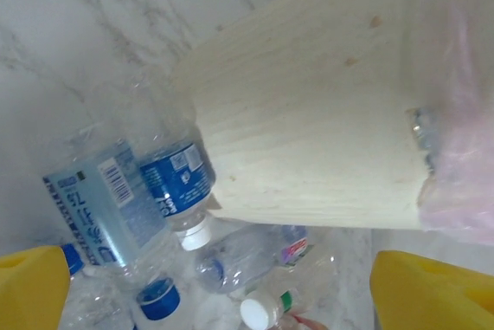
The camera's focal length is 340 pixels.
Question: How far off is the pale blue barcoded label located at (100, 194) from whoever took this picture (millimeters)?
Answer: Close to 225 mm.

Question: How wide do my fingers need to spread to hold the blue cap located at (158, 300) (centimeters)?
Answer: 3.1 cm, roughly.

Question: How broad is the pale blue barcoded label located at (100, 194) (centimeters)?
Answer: My estimate is 6.0 cm.

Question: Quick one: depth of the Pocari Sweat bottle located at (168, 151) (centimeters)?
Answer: About 27.8 cm from the camera.

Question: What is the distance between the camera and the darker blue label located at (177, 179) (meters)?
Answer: Approximately 0.272 m.

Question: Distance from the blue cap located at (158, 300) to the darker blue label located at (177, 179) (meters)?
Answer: The distance is about 0.096 m.

